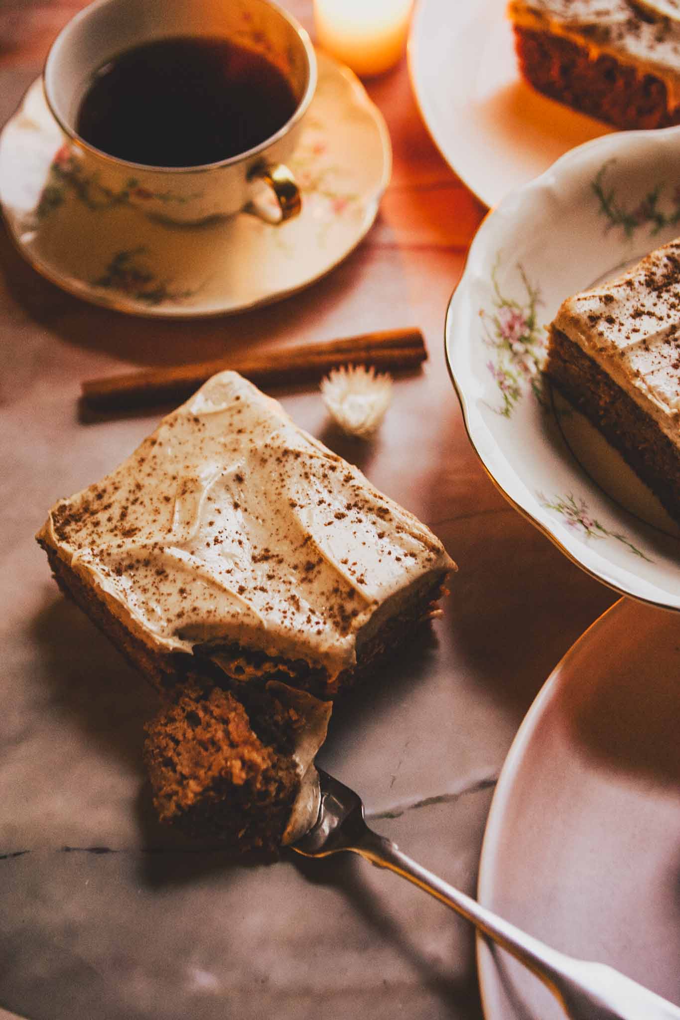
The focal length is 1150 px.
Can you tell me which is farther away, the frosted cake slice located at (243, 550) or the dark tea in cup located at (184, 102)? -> The dark tea in cup.
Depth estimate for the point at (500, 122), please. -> Around 13.5 inches.
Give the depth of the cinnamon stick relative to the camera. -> Around 12.3 inches.
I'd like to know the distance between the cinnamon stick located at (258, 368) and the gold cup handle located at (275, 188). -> Around 1.9 inches.
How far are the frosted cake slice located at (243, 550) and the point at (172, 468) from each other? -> Around 1.1 inches.
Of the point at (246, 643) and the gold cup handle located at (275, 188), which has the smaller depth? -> The point at (246, 643).
